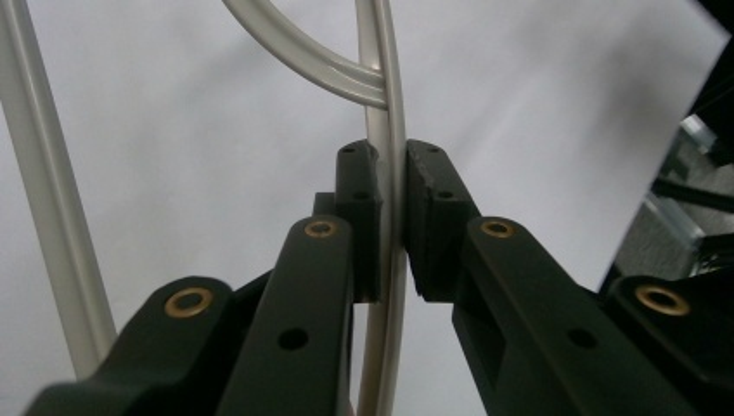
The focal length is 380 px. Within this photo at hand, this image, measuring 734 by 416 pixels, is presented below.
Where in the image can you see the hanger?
(386, 104)

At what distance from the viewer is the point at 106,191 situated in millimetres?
149

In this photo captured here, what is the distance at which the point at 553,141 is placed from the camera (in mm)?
242

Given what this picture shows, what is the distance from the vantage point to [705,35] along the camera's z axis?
0.332 m

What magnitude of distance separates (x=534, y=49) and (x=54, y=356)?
0.303 m

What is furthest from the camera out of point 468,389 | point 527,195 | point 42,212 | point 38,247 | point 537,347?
point 527,195

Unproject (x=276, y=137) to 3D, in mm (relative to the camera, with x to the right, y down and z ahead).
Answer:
(-43, -33, 178)

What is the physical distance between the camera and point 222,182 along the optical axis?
0.542 feet

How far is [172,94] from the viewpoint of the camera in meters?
0.166

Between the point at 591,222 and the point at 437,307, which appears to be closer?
the point at 437,307

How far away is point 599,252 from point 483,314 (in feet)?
0.659

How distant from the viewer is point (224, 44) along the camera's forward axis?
0.590 feet

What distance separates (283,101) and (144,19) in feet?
0.231

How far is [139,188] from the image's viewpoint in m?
0.153

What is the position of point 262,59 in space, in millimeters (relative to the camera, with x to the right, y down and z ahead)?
(-52, -73, 185)

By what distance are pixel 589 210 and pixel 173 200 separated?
238 mm

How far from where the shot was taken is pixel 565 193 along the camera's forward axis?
23.6 cm

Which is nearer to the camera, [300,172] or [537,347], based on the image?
[537,347]
